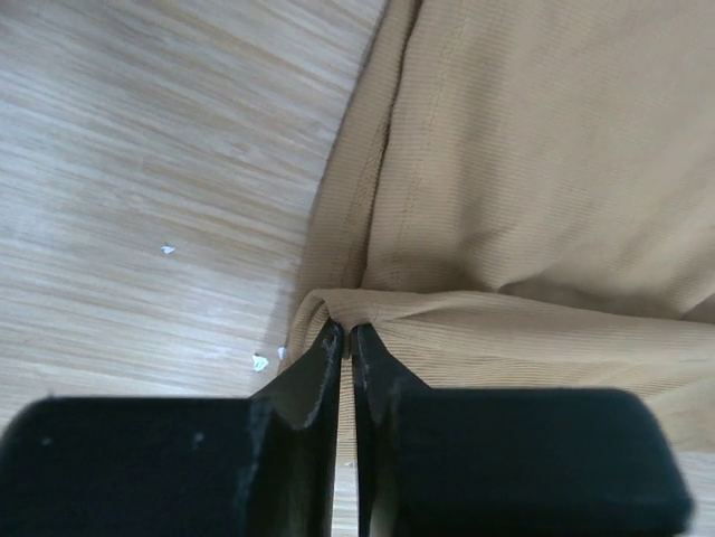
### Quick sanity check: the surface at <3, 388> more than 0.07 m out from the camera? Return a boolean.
True

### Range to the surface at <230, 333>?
0.171 m

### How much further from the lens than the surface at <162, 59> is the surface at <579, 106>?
0.041 m

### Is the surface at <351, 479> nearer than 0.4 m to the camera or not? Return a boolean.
True

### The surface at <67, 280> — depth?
0.146 m

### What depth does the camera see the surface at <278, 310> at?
0.172 m

